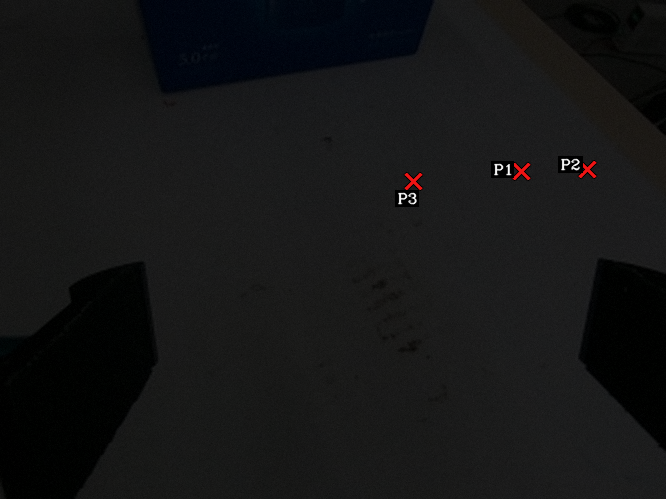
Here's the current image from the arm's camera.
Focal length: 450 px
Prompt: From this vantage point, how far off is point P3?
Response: 35.7 centimetres

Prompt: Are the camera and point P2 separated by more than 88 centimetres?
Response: no

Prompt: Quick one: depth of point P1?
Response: 37.8 centimetres

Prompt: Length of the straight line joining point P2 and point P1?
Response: 6.2 centimetres

